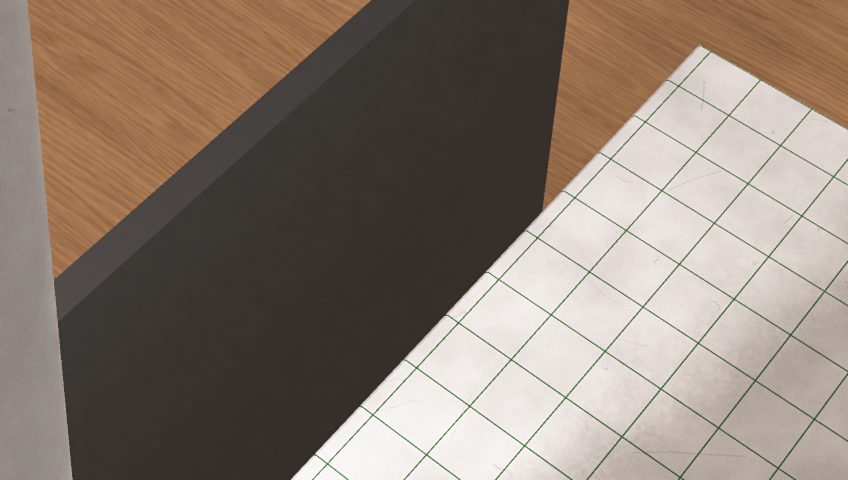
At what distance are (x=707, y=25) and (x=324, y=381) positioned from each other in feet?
4.41

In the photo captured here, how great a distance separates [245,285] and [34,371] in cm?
60.9

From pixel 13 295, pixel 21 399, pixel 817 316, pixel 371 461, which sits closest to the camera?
pixel 13 295

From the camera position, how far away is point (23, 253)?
23.7 cm

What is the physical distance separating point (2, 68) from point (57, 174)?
1915 millimetres

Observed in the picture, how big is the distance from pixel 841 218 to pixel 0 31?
0.75 meters

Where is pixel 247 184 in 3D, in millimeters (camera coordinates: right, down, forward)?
(-98, -31, 803)

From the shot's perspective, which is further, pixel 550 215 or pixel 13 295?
pixel 550 215

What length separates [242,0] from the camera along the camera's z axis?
2.25 m

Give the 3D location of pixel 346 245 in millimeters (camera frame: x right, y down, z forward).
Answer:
(-52, 4, 959)

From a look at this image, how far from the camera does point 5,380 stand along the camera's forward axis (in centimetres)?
25.1

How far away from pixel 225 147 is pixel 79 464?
0.20 metres

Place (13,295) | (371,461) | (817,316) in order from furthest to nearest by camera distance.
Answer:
(817,316)
(371,461)
(13,295)

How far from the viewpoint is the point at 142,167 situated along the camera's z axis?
2068 millimetres

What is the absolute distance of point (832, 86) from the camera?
7.082 ft

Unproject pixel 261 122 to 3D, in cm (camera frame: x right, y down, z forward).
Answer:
(-9.0, -6.5, 79.3)

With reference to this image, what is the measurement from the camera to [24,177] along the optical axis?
22.5 centimetres

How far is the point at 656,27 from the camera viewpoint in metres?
2.22

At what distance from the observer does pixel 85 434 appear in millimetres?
810

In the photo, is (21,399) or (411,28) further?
(411,28)

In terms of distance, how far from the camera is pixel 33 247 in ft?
0.79

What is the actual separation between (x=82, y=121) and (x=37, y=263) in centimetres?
192.6
